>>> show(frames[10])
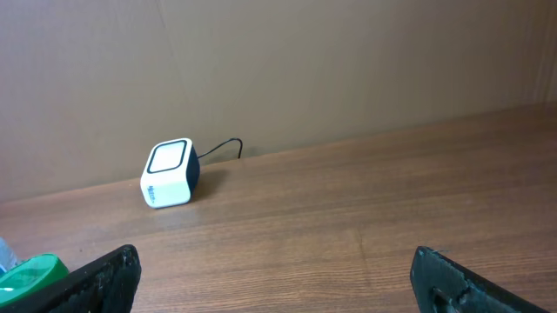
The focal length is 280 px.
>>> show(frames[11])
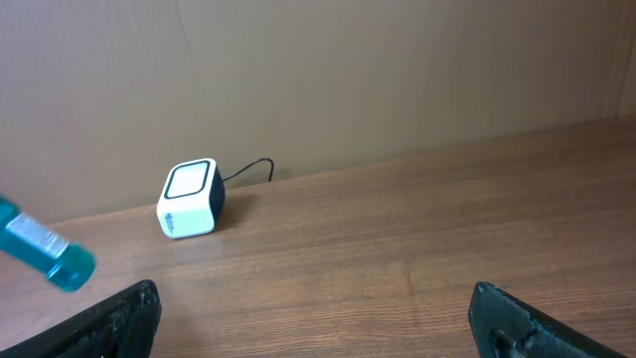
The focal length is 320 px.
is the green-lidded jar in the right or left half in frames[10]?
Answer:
left
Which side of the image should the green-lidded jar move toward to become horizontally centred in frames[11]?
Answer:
right
